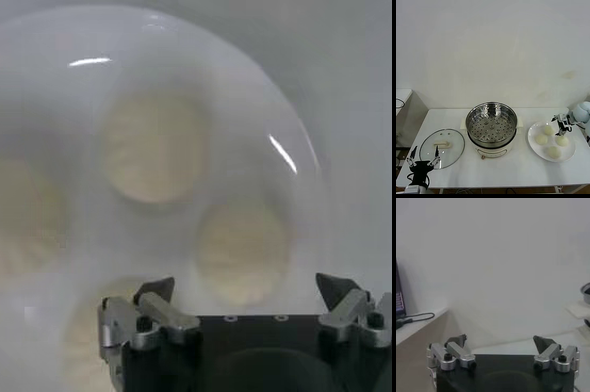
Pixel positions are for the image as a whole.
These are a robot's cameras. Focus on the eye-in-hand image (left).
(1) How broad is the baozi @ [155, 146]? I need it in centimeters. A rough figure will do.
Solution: 8 centimeters.
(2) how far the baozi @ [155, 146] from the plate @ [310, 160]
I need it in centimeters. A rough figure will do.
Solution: 13 centimeters.
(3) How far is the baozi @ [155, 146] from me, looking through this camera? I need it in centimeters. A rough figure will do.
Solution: 27 centimeters.
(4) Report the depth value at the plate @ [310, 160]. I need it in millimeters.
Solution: 302 millimeters.
